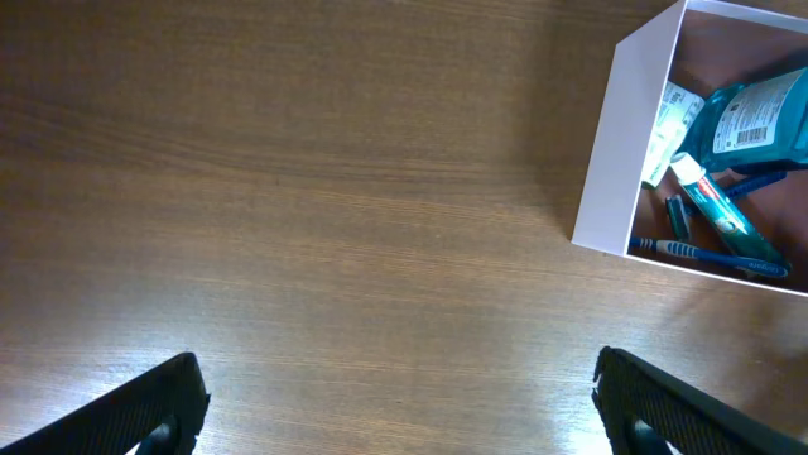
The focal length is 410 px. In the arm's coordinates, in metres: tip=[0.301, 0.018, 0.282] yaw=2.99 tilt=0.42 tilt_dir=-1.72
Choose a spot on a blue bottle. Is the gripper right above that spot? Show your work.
Blue bottle: pixel (748, 134)
Where the gripper would land: (403, 253)
Offset right in the picture ≈ 0.262 m
Offset up in the picture ≈ 0.101 m
Picture right, in the arm's axes = (cos(yaw), sin(yaw)) = (cos(2.99), sin(2.99)) = (-0.989, 0.151)
Picture up, in the arm's axes = (-sin(yaw), cos(yaw)) = (-0.151, -0.989)
Move = offset right * picture right + offset up * picture up = 0.262 * (-0.989, 0.151) + 0.101 * (-0.151, -0.989) = (-0.274, -0.060) m
Target = tip + move = (0.301, 0.018) + (-0.274, -0.060) = (0.027, -0.042) m
Length of the move = sqrt((-0.274)^2 + (-0.060)^2) = 0.280 m
Lined up (within 0.02 m)? 0.280 >= 0.02, so no
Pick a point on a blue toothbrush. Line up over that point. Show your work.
Blue toothbrush: pixel (674, 248)
Where the gripper would land: (403, 253)
Offset right in the picture ≈ 0.248 m
Offset up in the picture ≈ 0.008 m
Picture right, in the arm's axes = (cos(yaw), sin(yaw)) = (cos(2.99), sin(2.99)) = (-0.989, 0.151)
Picture up, in the arm's axes = (-sin(yaw), cos(yaw)) = (-0.151, -0.989)
Move = offset right * picture right + offset up * picture up = 0.248 * (-0.989, 0.151) + 0.008 * (-0.151, -0.989) = (-0.246, 0.030) m
Target = tip + move = (0.301, 0.018) + (-0.246, 0.030) = (0.055, 0.048) m
Length of the move = sqrt((-0.246)^2 + 0.030^2) = 0.248 m
Lined up already (within 0.02 m)? 0.248 >= 0.02, so no
